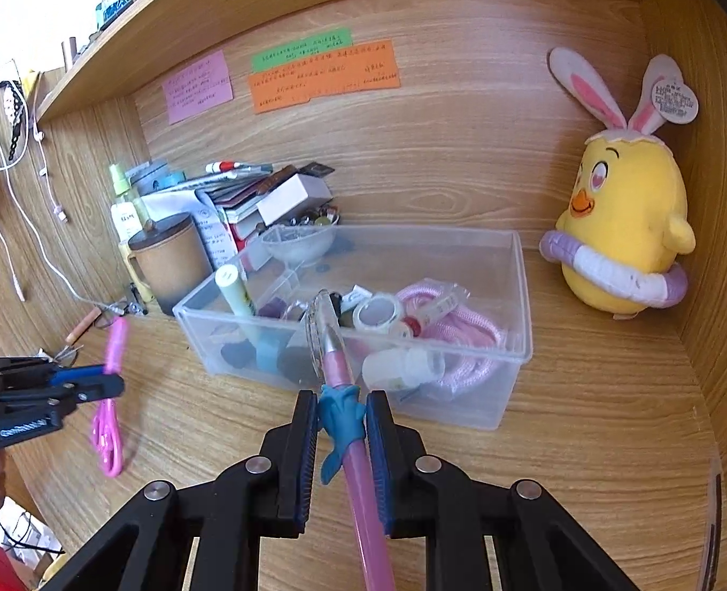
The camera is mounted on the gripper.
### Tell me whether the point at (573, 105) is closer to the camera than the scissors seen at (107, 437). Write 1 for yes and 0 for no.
0

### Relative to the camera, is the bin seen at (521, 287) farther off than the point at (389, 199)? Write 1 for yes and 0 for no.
0

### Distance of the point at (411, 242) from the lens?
31.2 cm

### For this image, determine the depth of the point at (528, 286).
33.0 cm

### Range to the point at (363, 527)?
8.6 cm

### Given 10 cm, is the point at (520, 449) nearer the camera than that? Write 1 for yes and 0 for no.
0

